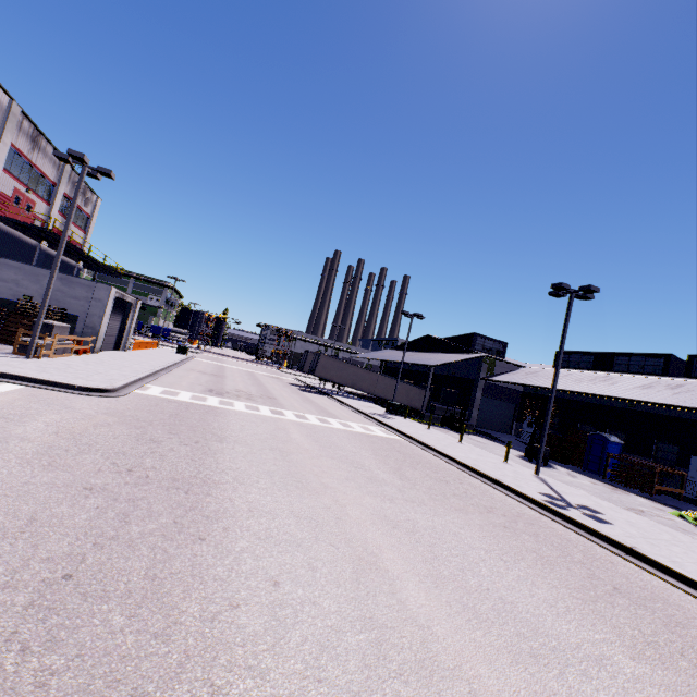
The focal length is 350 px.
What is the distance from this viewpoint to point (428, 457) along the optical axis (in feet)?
55.7

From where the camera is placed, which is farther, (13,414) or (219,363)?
(219,363)

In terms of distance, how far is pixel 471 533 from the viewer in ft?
28.4

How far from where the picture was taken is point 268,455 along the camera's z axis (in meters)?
11.1

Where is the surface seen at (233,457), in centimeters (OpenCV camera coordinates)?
(-333, 317, 1009)

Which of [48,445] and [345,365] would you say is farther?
[345,365]

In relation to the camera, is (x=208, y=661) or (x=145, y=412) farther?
(x=145, y=412)

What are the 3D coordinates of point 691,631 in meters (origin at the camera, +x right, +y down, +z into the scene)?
(6.33, 5.23, 6.45)

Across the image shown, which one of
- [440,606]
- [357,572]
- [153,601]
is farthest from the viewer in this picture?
[357,572]

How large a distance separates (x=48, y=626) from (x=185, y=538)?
2122 mm

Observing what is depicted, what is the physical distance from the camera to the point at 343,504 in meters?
8.54

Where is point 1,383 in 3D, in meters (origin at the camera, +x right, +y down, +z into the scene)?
(-12.04, 1.23, 12.10)

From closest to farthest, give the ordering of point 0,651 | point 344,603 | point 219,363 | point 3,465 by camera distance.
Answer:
1. point 0,651
2. point 344,603
3. point 3,465
4. point 219,363

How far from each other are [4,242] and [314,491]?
102ft

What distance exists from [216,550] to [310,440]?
30.5 feet

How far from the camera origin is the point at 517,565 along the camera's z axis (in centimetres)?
746

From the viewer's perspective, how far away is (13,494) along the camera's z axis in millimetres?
5664

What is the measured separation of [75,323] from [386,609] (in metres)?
27.6

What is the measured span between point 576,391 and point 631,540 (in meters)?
18.7

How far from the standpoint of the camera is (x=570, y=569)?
7.93 metres

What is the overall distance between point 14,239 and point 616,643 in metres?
38.2

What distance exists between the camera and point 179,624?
12.9 feet

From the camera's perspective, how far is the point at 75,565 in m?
4.44
